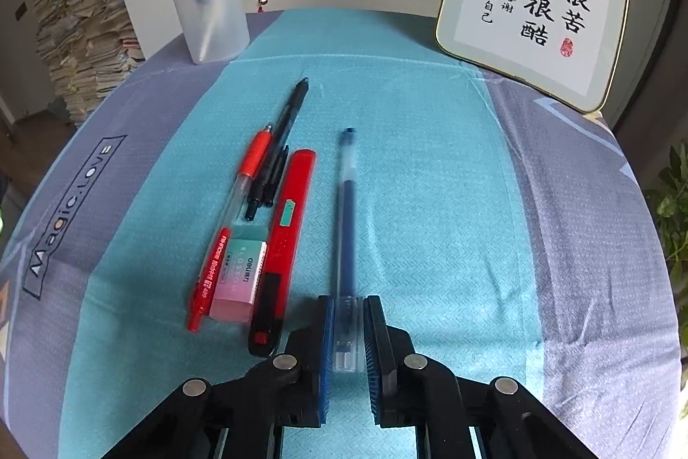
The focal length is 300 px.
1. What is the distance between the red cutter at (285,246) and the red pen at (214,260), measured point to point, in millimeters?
35 millimeters
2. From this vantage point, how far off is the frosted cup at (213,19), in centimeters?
22.2 centimeters
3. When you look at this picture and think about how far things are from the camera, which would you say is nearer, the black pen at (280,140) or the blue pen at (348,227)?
the blue pen
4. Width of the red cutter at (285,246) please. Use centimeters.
1.5 centimeters
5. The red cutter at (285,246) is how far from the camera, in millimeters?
137 millimeters
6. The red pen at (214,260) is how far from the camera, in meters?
0.129 meters
